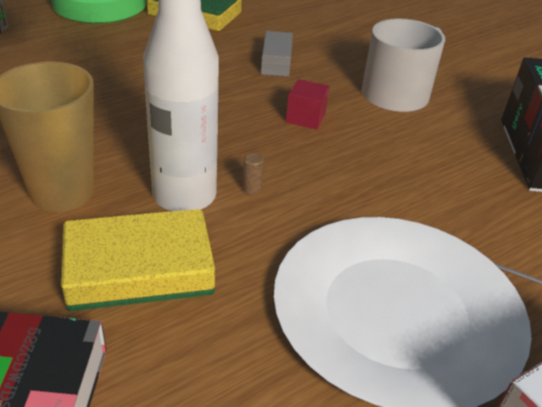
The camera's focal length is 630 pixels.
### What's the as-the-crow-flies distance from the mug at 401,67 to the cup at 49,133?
38.4 cm

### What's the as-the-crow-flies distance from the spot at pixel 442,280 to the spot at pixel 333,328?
10.9 cm

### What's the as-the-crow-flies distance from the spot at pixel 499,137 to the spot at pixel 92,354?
49.1 cm

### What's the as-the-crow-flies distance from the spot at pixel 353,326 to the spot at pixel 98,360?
18.7 cm

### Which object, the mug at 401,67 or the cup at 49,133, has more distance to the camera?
Looks like the mug.

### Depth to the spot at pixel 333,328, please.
Estimated at 47.3 cm.

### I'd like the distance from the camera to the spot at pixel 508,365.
The spot at pixel 508,365 sits about 44.9 cm away.

